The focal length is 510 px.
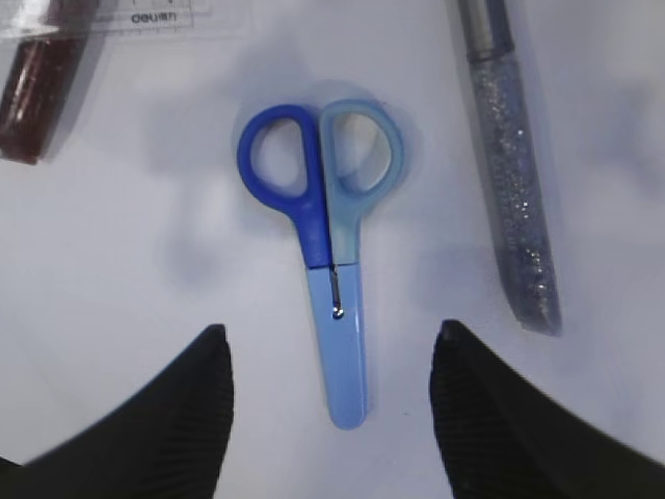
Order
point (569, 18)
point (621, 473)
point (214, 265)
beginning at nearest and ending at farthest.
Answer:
point (621, 473), point (569, 18), point (214, 265)

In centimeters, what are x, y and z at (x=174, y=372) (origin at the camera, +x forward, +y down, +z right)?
(9.3, 2.6, -2.9)

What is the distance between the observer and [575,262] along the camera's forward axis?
0.598ft

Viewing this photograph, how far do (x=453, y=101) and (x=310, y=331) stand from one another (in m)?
0.095

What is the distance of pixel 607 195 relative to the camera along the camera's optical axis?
0.175 meters

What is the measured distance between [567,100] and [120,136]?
145mm

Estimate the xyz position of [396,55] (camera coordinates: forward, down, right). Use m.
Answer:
(0.160, -0.054, 0.019)

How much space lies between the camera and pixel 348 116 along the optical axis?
166 mm

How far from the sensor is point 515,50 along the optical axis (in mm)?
160

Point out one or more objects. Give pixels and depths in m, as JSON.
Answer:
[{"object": "blue scissors", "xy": [327, 250], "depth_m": 0.173}, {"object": "silver glitter glue pen", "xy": [511, 166], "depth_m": 0.161}]

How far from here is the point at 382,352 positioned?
0.632 ft

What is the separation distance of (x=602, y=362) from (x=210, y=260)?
0.496 ft

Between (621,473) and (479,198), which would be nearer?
(621,473)

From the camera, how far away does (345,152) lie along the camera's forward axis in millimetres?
169

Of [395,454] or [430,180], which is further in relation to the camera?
[395,454]

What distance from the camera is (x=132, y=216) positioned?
174 mm

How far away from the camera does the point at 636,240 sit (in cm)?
18.0

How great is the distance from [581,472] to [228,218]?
13.4 cm
